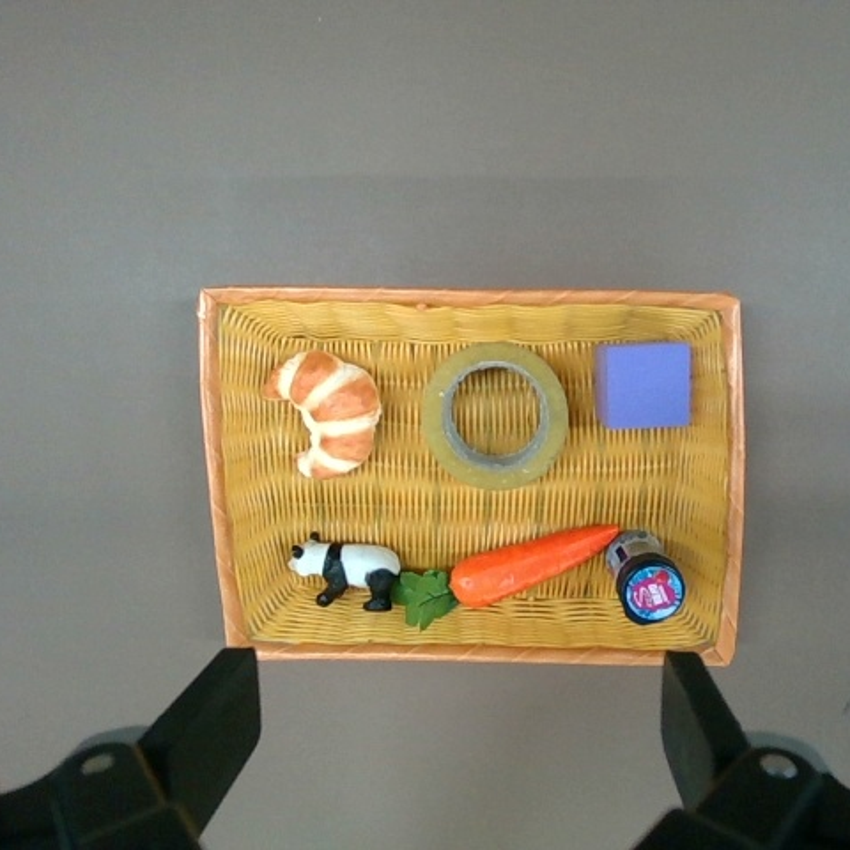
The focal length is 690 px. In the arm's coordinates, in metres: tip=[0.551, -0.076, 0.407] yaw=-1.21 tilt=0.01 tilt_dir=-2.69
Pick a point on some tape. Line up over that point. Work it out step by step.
Tape: pixel (484, 470)
Going straight down, the gripper lands at: (490, 469)
Gap right in the image: about -0.004 m
Gap up in the image: about 0.000 m
Image right, in the arm's axes = (cos(yaw), sin(yaw)) = (cos(-1.21), sin(-1.21)) = (0.353, -0.936)
Image up, in the arm's axes = (-sin(yaw), cos(yaw)) = (0.936, 0.353)
Move = gap right * image right + gap up * image up = -0.004 * (0.353, -0.936) + 0.000 * (0.936, 0.353) = (-0.001, 0.004) m
New position = tip + move = (0.551, -0.076) + (-0.001, 0.004) = (0.550, -0.072) m
Length of the move = sqrt((-0.001)^2 + 0.004^2) = 0.004 m
Lined up already (within 0.02 m)? 0.004 < 0.02, so yes
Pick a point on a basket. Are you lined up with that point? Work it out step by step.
Basket: pixel (668, 482)
Going straight down, the gripper lands at: (490, 469)
Gap right in the image: about 0.146 m
Gap up in the image: about -0.020 m
Image right, in the arm's axes = (cos(yaw), sin(yaw)) = (cos(-1.21), sin(-1.21)) = (0.353, -0.936)
Image up, in the arm's axes = (-sin(yaw), cos(yaw)) = (0.936, 0.353)
Move = gap right * image right + gap up * image up = 0.146 * (0.353, -0.936) + (-0.020) * (0.936, 0.353) = (0.033, -0.144) m
New position = tip + move = (0.551, -0.076) + (0.033, -0.144) = (0.584, -0.220) m
Length of the move = sqrt(0.033^2 + (-0.144)^2) = 0.148 m
Lined up (within 0.02 m)? 0.148 >= 0.02, so no
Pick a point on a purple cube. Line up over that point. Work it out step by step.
Purple cube: pixel (641, 376)
Going straight down, the gripper lands at: (490, 469)
Gap right in the image: about 0.112 m
Gap up in the image: about 0.069 m
Image right, in the arm's axes = (cos(yaw), sin(yaw)) = (cos(-1.21), sin(-1.21)) = (0.353, -0.936)
Image up, in the arm's axes = (-sin(yaw), cos(yaw)) = (0.936, 0.353)
Move = gap right * image right + gap up * image up = 0.112 * (0.353, -0.936) + 0.069 * (0.936, 0.353) = (0.104, -0.080) m
New position = tip + move = (0.551, -0.076) + (0.104, -0.080) = (0.655, -0.156) m
Length of the move = sqrt(0.104^2 + (-0.080)^2) = 0.131 m
Lined up already (within 0.02 m)? 0.131 >= 0.02, so no
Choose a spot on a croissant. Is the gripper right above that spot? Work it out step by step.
Croissant: pixel (330, 390)
Going straight down, the gripper lands at: (490, 469)
Gap right in the image: about -0.118 m
Gap up in the image: about 0.063 m
Image right, in the arm's axes = (cos(yaw), sin(yaw)) = (cos(-1.21), sin(-1.21)) = (0.353, -0.936)
Image up, in the arm's axes = (-sin(yaw), cos(yaw)) = (0.936, 0.353)
Move = gap right * image right + gap up * image up = -0.118 * (0.353, -0.936) + 0.063 * (0.936, 0.353) = (0.017, 0.133) m
New position = tip + move = (0.551, -0.076) + (0.017, 0.133) = (0.568, 0.057) m
Length of the move = sqrt(0.017^2 + 0.133^2) = 0.134 m
Lined up (within 0.02 m)? 0.134 >= 0.02, so no
